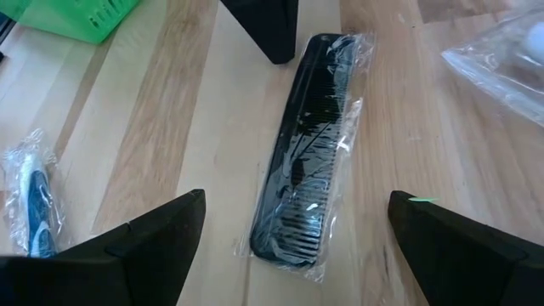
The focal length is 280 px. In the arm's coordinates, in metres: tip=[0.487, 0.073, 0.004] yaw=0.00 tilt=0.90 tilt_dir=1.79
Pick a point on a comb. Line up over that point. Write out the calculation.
Comb: at (310, 153)
Spot straight below the gripper: (304, 211)
Offset right in the picture ≈ 0.005 m
Offset up in the picture ≈ 0.027 m
Picture right, in the arm's axes = (cos(yaw), sin(yaw)) = (cos(0.00), sin(0.00)) = (1.000, 0.000)
Picture up, in the arm's axes = (-sin(yaw), cos(yaw)) = (0.000, 1.000)
Move = offset right × picture right + offset up × picture up = 0.005 × (1.000, 0.000) + 0.027 × (0.000, 1.000) = (0.005, 0.027) m
Target = tip + move = (0.487, 0.073) + (0.005, 0.027) = (0.492, 0.100) m
Distance to move = √(0.005² + 0.027²) = 0.027 m
Lined up before the move (within 0.02 m)? 0.027 ≥ 0.02, so no
